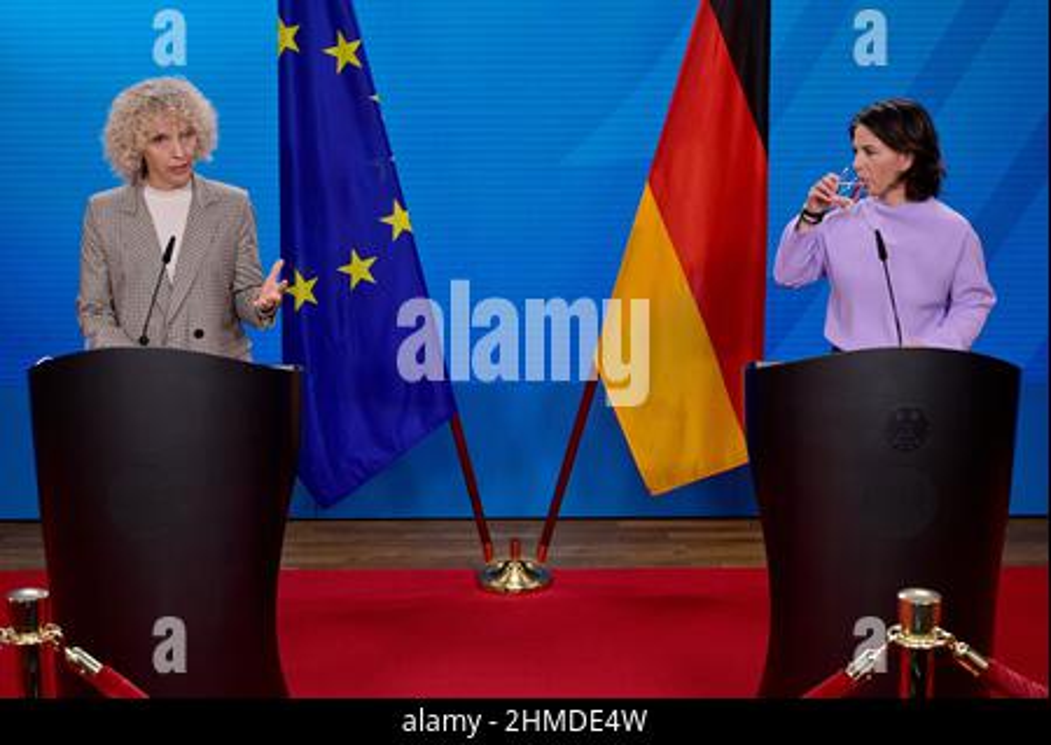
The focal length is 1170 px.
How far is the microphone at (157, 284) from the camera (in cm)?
275.4
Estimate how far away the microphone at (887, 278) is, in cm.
273.4
